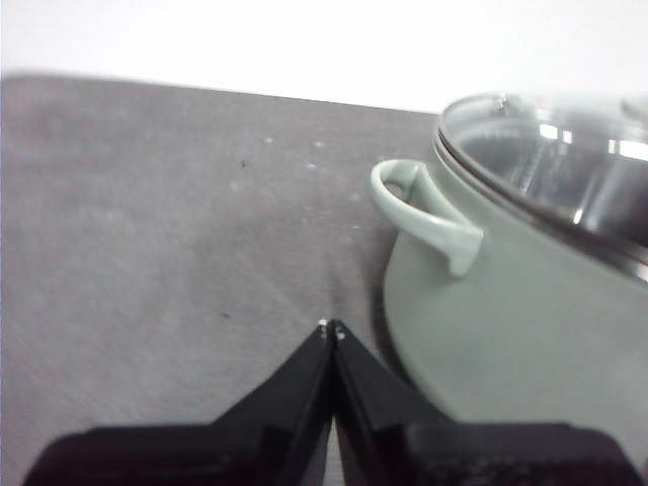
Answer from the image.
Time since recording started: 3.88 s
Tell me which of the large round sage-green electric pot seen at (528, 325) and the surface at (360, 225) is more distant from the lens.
The surface at (360, 225)
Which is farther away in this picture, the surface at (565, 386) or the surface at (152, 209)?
The surface at (152, 209)
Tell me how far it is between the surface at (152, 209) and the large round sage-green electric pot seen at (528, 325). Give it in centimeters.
31.7 centimetres
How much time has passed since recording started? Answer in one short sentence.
3.88 seconds have passed since recording started.
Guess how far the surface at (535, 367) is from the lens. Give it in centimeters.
18.9 centimetres
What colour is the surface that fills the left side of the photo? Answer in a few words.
Dark grey
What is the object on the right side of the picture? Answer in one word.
Pot
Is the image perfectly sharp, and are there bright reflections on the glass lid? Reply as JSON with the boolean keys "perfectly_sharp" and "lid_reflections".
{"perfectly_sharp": false, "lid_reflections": true}
